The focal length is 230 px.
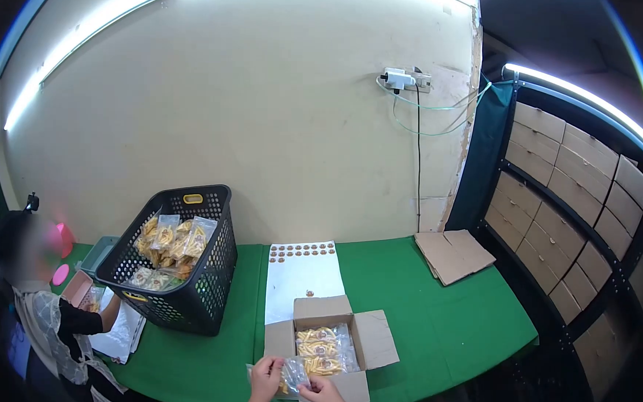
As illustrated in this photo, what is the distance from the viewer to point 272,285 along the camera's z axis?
875 millimetres

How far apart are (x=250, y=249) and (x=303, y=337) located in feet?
1.813

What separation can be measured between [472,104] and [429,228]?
0.707 metres

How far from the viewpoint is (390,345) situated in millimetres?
554

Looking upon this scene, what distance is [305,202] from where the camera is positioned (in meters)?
0.985

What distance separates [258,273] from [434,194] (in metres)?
0.923

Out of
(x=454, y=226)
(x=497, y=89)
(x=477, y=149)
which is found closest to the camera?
(x=497, y=89)

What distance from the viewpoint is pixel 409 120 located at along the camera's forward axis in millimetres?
807

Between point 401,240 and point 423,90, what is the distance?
765mm

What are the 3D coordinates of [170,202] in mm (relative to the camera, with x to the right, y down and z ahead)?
(-712, 5, 891)

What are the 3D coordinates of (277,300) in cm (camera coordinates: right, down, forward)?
(-17.1, 39.0, 80.8)

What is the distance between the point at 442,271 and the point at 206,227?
3.450 feet

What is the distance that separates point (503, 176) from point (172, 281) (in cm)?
160.9

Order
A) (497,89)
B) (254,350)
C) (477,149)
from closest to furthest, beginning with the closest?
(254,350)
(497,89)
(477,149)

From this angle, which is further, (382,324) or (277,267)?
(277,267)

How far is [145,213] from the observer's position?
734mm

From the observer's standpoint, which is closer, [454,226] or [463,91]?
[463,91]

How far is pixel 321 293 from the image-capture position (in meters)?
0.839

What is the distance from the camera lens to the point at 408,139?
854mm

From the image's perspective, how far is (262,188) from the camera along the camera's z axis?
0.888 m

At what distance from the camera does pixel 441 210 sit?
110.1 cm

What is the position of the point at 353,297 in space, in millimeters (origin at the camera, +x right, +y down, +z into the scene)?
(135, 401, 866)
